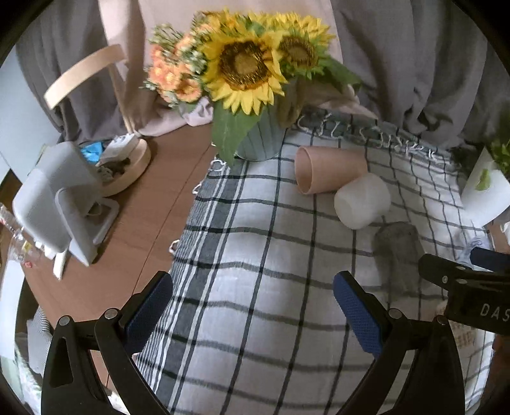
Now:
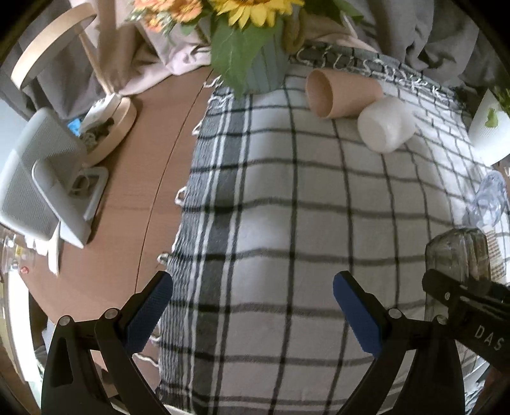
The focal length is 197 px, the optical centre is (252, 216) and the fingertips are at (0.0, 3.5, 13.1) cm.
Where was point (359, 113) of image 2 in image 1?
[337, 190]
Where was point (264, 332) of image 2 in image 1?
[219, 365]
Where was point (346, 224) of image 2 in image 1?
[303, 292]
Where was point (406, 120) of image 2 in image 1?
[383, 197]
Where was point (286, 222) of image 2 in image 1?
[251, 284]
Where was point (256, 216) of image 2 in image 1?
[228, 275]
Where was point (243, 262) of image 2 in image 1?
[212, 309]
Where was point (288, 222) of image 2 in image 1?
[253, 285]
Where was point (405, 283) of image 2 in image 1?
[351, 347]
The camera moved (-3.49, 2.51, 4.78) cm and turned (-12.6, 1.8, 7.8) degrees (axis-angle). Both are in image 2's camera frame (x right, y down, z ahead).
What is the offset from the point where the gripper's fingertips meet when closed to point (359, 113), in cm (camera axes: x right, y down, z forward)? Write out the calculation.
In image 1: (337, 190)
Lens distortion: too large to triangulate
Depth by eye ~ 21.5 cm
Right of the camera ~ 14.8 cm
Down from the camera ~ -14.3 cm
From the fingertips = (right, down, depth) - fingertips = (14.8, -14.3, 21.5) - (0.0, 3.5, 13.1) = (14.8, -17.8, 8.4) cm
Between the fingers? no
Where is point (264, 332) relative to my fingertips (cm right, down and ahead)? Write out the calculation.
In image 1: (219, 365)
Lens distortion: too large to triangulate
Depth by eye ~ 16.2 cm
Right of the camera ~ 1.1 cm
Down from the camera ~ 10.9 cm
From the fingertips = (right, down, depth) - fingertips = (1.1, 10.9, 16.2) - (0.0, 3.5, 13.1) = (1.1, 7.4, 3.1) cm
Between the fingers? no
